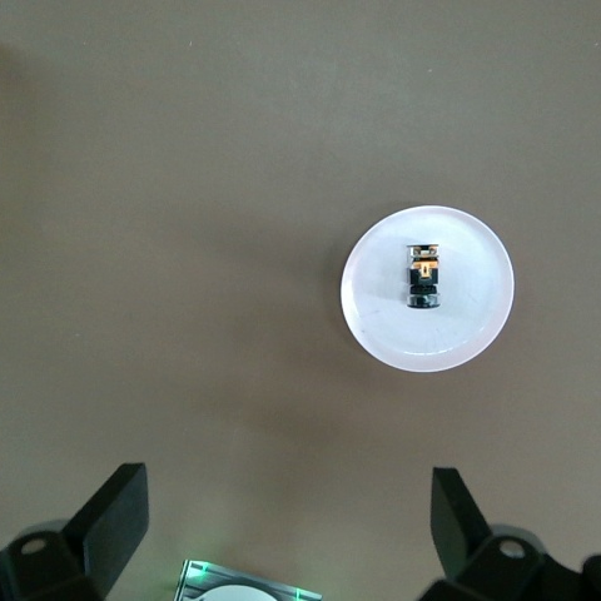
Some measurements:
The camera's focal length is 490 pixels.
Is the plate located at (473, 333) located at the right of the gripper, in this picture? Answer: yes
What's the forward offset of the plate located at (473, 333) from the fingertips along the tool axis, in mm? Answer: around 380 mm
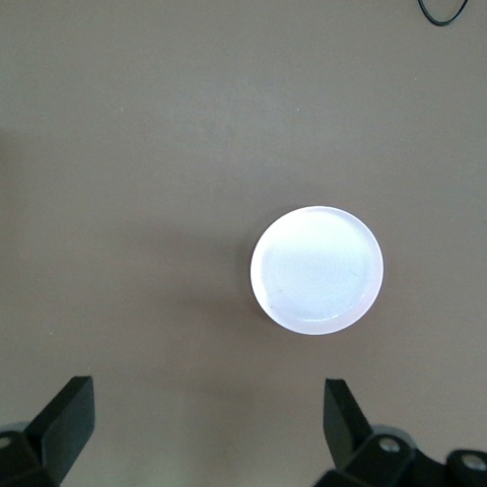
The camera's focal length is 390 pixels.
Is the white round plate located at (318, 270) located at the right of the gripper, in this picture? Answer: yes
What's the forward offset of the white round plate located at (318, 270) from the fingertips along the tool axis, in mm? Answer: around 399 mm
